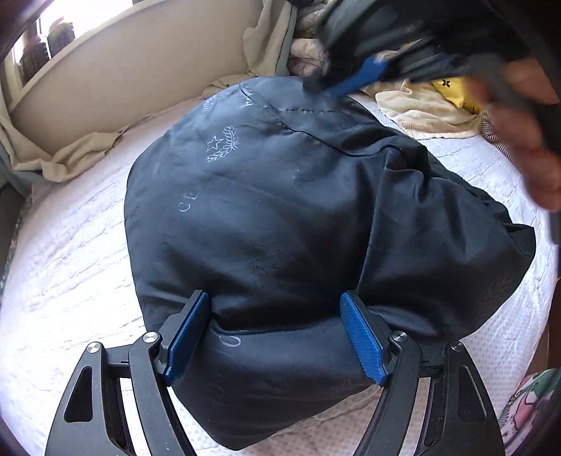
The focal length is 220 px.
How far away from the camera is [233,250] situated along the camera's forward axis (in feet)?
0.382

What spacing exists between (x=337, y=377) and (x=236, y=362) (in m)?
0.050

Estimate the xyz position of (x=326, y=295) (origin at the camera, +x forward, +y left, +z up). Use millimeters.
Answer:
(112, -28, -31)

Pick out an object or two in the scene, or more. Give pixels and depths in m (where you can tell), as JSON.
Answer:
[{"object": "dark navy jacket", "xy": [281, 228], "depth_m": 0.116}, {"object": "white quilted bed", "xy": [70, 263]}]

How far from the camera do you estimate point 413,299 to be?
9.3 centimetres

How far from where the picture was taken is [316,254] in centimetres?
11.3

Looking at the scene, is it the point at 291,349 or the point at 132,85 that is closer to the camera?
the point at 291,349

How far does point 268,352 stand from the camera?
9.6 centimetres

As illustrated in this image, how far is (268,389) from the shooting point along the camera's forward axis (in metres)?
0.091

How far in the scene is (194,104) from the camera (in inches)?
26.90

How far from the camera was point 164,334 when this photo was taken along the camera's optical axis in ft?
0.242

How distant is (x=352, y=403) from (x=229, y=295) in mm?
140

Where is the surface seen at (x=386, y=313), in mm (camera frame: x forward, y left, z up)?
(97, -59, -39)

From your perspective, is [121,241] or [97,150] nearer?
[121,241]

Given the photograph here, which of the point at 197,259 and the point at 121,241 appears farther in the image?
the point at 121,241

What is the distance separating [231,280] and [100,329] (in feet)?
0.828

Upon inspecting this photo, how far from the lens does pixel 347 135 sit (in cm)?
12.6
